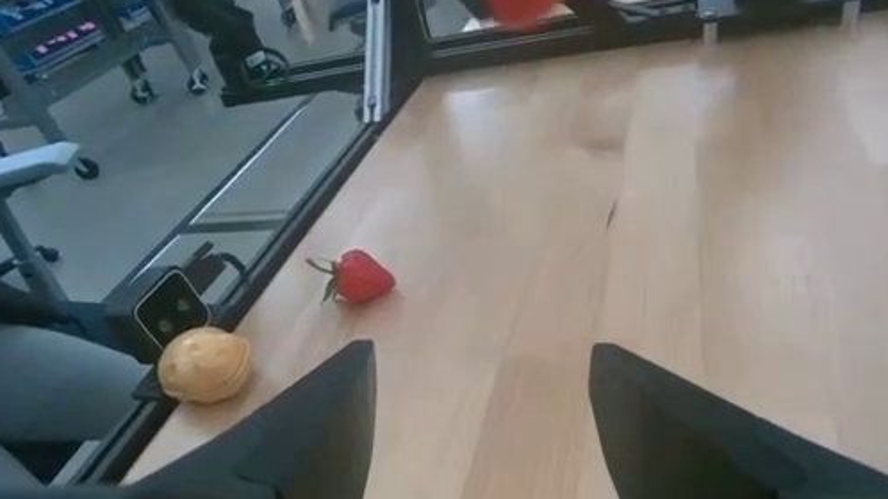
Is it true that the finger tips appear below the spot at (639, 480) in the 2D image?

no

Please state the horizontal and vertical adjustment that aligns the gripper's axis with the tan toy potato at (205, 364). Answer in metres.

left 0.136 metres, down 0.098 metres

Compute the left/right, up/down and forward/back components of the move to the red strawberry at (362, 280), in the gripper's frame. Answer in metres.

left 0.055 metres, down 0.071 metres, forward 0.240 metres

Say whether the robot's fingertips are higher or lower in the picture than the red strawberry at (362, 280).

lower

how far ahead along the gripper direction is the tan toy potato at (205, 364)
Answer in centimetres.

18.3 centimetres

